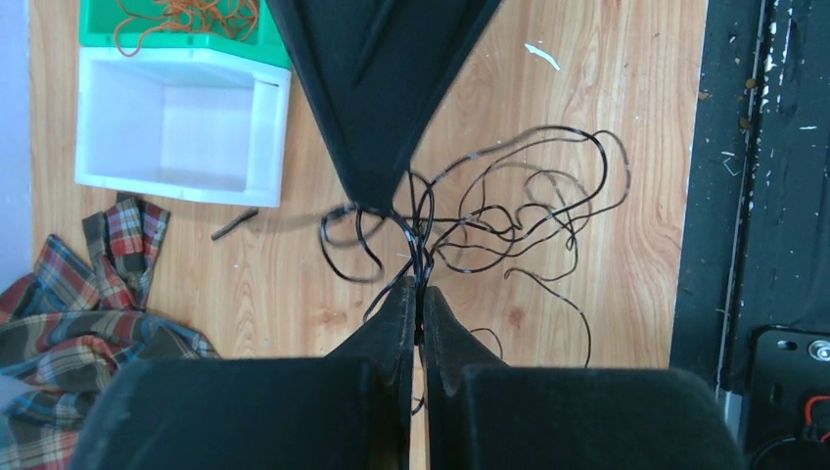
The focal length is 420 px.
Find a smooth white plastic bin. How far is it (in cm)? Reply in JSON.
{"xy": [182, 108], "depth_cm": 43.4}
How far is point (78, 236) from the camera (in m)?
0.491
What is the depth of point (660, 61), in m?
0.305
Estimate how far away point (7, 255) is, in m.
0.495
